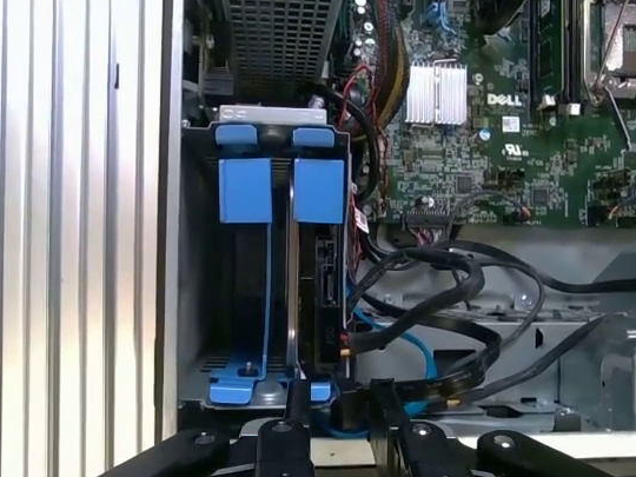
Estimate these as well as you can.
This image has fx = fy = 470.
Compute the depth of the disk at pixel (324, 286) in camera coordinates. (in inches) 8 in
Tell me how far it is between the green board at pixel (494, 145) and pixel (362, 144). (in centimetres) 12 cm
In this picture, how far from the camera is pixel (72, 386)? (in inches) 12 in
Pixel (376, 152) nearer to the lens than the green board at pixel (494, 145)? yes
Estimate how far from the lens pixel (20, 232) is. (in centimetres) 32 cm
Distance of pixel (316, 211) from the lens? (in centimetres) 19 cm
